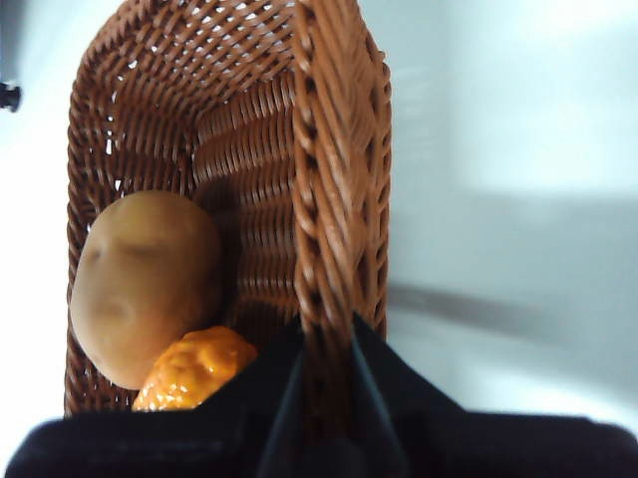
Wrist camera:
With a gradient filter shading the lower part of the frame, which of the tan potato at (139, 279) or the orange corn at (194, 368) receives heavier shading? The orange corn
To centre the orange corn at (194, 368) in the frame, would a right or left pan of the camera help? Left
In a horizontally flipped, selfie-style version of this photo, is the orange corn at (194, 368) on the left or right? Right
